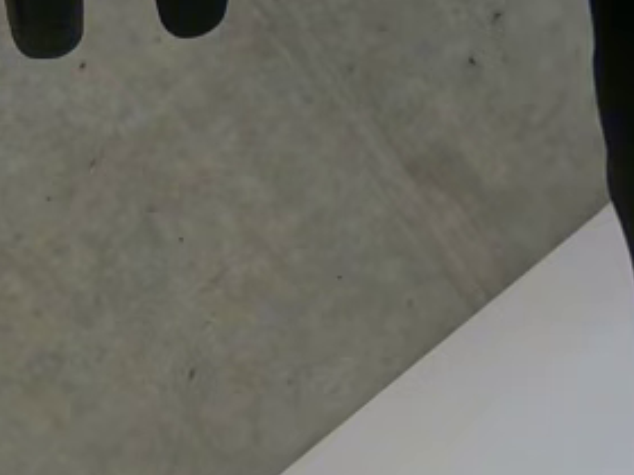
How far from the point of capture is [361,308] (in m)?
0.672

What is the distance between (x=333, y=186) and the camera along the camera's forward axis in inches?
26.40

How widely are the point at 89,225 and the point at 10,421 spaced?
5.92 inches

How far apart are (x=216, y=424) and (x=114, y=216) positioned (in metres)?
0.168

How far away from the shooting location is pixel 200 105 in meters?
0.647

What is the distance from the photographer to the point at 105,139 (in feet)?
2.057

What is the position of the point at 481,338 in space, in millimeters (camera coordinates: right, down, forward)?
(115, 73, 642)

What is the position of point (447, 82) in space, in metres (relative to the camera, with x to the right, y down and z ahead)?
(0.094, -0.113, 0.698)

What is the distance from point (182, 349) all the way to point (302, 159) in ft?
0.537

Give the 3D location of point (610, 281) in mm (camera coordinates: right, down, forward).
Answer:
(185, 30, 590)

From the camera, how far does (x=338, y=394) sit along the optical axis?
2.176 ft

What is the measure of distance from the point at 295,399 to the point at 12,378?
206 mm

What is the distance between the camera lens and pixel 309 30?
67.1cm

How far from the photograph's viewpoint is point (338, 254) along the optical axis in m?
0.669

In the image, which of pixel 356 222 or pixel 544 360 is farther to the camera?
pixel 356 222

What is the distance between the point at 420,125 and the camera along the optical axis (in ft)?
2.267

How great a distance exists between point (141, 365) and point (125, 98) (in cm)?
18.9

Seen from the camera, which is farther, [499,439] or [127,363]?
[127,363]

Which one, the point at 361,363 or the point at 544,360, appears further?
the point at 361,363

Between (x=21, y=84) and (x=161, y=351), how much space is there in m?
0.209

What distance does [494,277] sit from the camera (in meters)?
0.701
